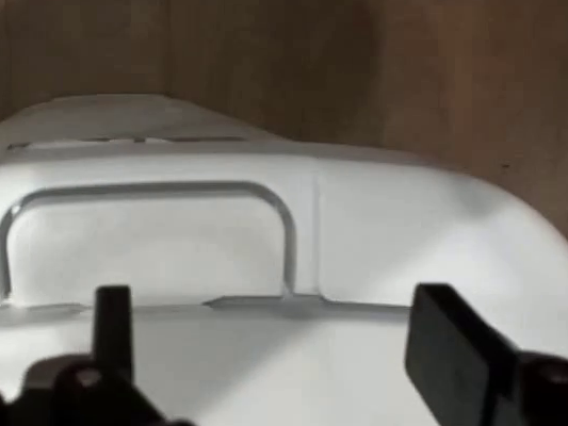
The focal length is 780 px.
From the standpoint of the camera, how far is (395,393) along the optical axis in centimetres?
25.2

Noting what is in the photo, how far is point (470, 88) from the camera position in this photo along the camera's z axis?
2.848ft

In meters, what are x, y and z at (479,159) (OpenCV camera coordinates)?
(0.201, -0.056, 0.889)

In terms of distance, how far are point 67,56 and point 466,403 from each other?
69.2 centimetres

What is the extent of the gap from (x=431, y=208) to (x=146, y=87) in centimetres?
58.5

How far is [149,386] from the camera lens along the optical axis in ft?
0.756

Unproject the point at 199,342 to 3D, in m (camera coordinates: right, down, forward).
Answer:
(-0.025, 0.039, 0.232)

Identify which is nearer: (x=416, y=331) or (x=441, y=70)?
(x=416, y=331)

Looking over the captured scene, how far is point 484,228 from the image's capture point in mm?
253

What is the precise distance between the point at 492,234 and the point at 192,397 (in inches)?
4.09

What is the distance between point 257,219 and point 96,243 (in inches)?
1.90

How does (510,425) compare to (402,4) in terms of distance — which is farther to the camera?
(402,4)

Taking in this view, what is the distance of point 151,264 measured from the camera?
0.228m

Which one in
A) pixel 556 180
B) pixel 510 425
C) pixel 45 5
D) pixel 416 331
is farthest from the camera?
pixel 556 180

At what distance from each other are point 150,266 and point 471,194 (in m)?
0.100

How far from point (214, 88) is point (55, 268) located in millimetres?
602

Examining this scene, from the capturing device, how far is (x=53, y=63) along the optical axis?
763 millimetres

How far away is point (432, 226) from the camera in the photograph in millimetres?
248

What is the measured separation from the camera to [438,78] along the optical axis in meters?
0.858

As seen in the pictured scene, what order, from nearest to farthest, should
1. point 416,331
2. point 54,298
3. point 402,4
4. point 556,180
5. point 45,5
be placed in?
point 416,331, point 54,298, point 45,5, point 402,4, point 556,180

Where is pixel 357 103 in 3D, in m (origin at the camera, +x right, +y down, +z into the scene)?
(0.072, -0.112, 0.844)

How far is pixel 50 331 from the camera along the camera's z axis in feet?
0.722

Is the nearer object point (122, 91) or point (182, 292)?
point (182, 292)
